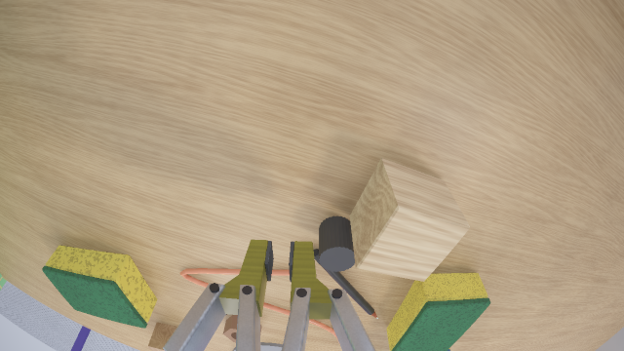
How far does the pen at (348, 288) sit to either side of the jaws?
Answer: 4.4cm to the right.
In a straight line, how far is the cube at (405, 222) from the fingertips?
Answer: 6.5cm.
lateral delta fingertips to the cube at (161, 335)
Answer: 15.5cm to the left.
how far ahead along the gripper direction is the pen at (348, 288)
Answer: 3.0cm.
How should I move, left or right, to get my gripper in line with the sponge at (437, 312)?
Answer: Right.
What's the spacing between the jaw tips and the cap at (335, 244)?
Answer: 3.3cm.
